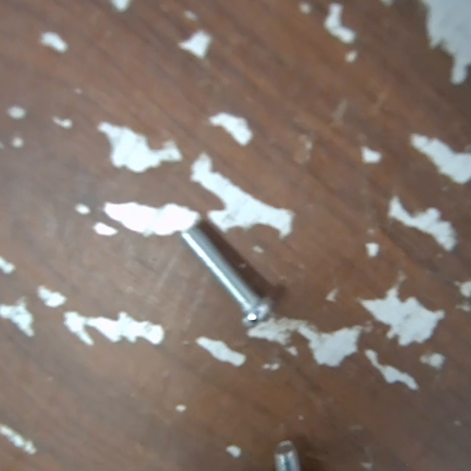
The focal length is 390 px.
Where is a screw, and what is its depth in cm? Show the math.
Pixel: (256, 305)
Endpoints: (194, 226), (262, 320)
Span in the image = √((262 − 194)² + (320 − 226)²) = 116 px
Actual span ≈ 2.2 cm
Distance from the camera = focal length × actual span / span in the image = 390 × 2.2 / 116 = 7.4 cm
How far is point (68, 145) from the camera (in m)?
0.076
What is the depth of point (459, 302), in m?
0.083
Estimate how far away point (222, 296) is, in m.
0.084
